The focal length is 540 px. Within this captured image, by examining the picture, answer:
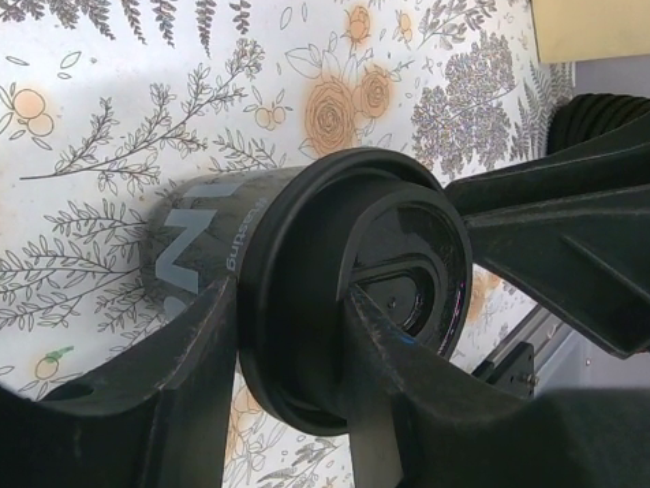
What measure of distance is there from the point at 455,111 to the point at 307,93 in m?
0.150

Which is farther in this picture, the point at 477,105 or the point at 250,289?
the point at 477,105

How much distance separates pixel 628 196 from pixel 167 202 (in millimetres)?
168

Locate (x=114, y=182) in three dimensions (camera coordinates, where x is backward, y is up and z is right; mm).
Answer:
(-200, 24, -81)

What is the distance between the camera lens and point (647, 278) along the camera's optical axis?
0.625ft

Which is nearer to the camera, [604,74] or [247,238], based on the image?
[247,238]

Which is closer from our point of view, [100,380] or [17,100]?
[100,380]

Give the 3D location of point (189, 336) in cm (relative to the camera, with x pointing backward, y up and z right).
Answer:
(-9.9, -1.7, -2.5)

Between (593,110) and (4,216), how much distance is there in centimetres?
48.0

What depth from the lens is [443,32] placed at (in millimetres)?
356

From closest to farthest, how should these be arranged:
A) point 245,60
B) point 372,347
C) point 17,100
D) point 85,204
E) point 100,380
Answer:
point 100,380 → point 372,347 → point 17,100 → point 85,204 → point 245,60

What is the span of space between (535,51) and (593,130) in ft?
0.281

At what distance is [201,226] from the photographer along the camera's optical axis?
0.183m

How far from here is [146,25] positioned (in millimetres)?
201

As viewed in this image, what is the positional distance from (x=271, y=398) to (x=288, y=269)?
0.035 m

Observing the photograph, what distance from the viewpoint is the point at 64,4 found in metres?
0.177

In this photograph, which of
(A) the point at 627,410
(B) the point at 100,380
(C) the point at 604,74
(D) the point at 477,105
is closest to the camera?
(A) the point at 627,410

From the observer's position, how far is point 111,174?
7.82 inches

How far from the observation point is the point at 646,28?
410 millimetres

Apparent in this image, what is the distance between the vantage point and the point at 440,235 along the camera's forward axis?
166 millimetres

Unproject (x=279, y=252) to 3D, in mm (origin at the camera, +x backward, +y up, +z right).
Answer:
(-139, -2, -12)

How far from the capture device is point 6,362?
17.9 centimetres
